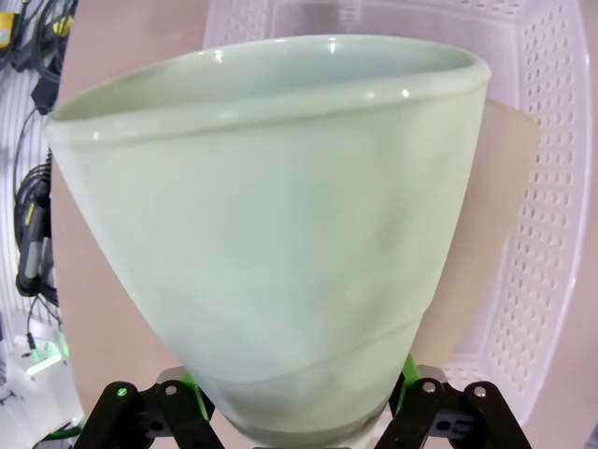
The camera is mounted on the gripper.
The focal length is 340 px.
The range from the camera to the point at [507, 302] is 0.208 meters.
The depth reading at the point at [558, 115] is 0.149 meters.
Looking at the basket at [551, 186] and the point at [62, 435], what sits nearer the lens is the basket at [551, 186].
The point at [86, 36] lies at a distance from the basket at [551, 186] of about 0.401 meters.
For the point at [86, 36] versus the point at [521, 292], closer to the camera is the point at [521, 292].
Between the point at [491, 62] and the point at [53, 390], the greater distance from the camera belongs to the point at [53, 390].
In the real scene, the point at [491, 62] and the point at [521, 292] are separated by 0.162 meters, point to point.
